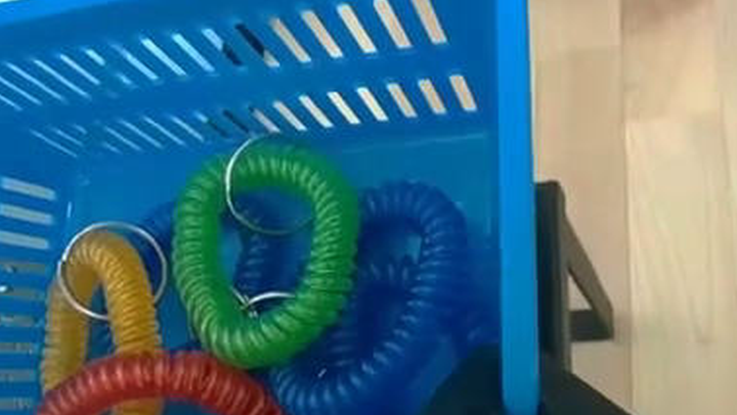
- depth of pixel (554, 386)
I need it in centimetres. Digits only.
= 8.2
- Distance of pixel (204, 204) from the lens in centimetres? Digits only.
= 16.0
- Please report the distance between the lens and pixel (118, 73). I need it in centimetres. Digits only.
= 15.8
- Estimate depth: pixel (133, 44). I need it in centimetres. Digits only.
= 14.7
